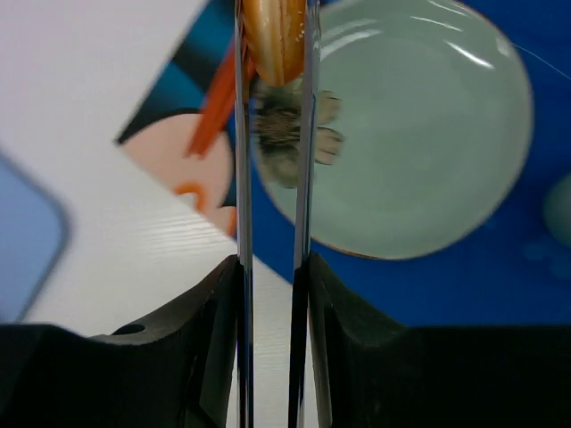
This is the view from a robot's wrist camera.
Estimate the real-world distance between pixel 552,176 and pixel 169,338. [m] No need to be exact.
0.29 m

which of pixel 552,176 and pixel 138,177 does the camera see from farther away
pixel 138,177

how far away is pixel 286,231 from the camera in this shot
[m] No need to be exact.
0.30 m

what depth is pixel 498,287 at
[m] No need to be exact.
0.26 m

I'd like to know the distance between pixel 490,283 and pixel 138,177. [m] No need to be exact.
0.32 m

